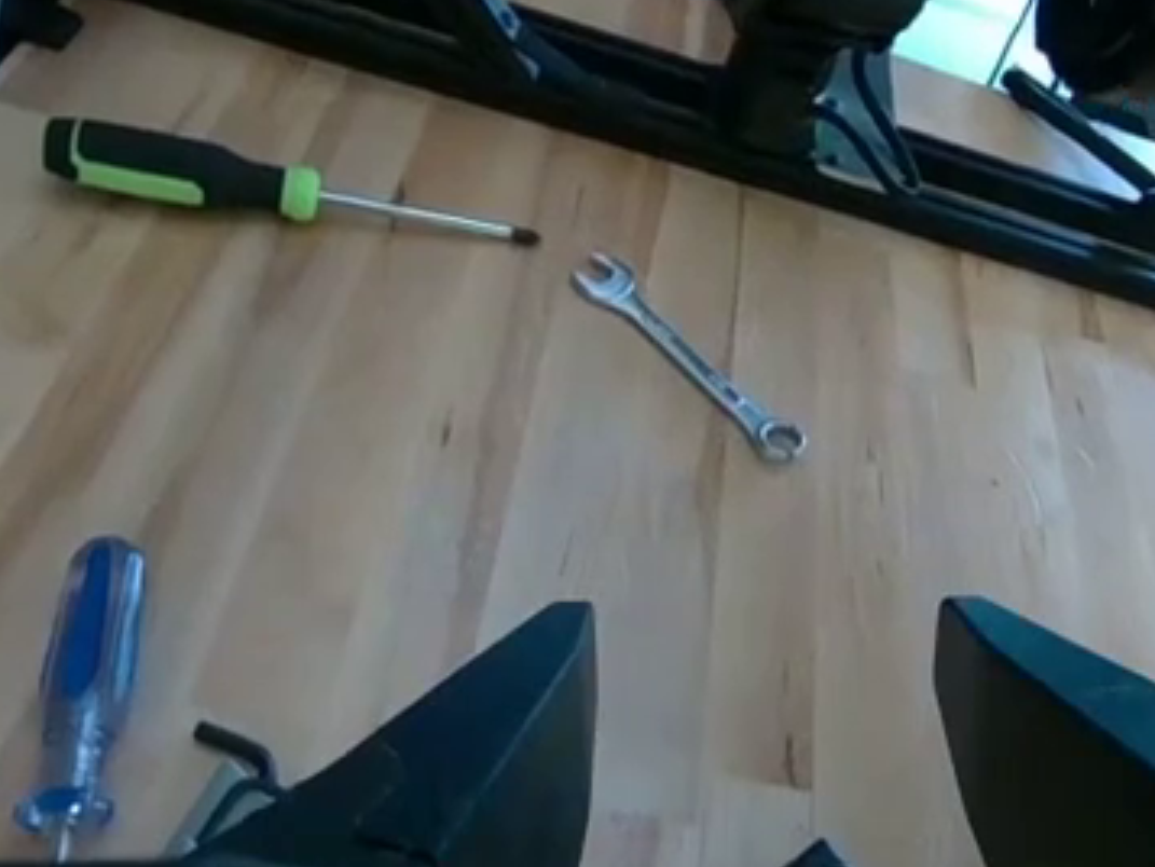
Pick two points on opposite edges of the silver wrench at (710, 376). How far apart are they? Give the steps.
True span ~ 13.7 cm
Edges: (590, 266), (798, 456)
Span in pixels = sqrt((798 - 590)**2 + (456 - 266)**2) = 282 px
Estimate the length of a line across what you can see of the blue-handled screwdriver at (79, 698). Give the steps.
True span ~ 2.5 cm
Edges: (41, 691), (127, 708)
Span in pixels = sqrt((127 - 41)**2 + (708 - 691)**2) = 88 px
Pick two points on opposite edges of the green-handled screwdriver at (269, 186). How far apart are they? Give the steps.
True span ~ 21.1 cm
Edges: (42, 145), (539, 235)
Span in pixels = sqrt((539 - 42)**2 + (235 - 145)**2) = 505 px
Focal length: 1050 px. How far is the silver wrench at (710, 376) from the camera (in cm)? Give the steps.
Distance from the camera = focal length * true span / span in pixels = 1050 * 13.7 / 282 = 51.0 cm
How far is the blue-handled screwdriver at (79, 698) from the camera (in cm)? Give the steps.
Distance from the camera = focal length * true span / span in pixels = 1050 * 2.5 / 88 = 29.8 cm
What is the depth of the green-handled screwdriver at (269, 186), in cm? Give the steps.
Distance from the camera = focal length * true span / span in pixels = 1050 * 21.1 / 505 = 43.9 cm
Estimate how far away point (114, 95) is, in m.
0.49
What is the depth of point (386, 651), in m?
0.37
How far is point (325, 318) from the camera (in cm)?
44.6
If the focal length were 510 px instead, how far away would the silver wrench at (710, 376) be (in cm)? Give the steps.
Distance from the camera = focal length * true span / span in pixels = 510 * 13.7 / 282 = 24.8 cm
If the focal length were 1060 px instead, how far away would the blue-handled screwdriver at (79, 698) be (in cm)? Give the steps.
Distance from the camera = focal length * true span / span in pixels = 1060 * 2.5 / 88 = 30.1 cm
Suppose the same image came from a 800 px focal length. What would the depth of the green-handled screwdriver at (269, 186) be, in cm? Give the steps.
Distance from the camera = focal length * true span / span in pixels = 800 * 21.1 / 505 = 33.4 cm
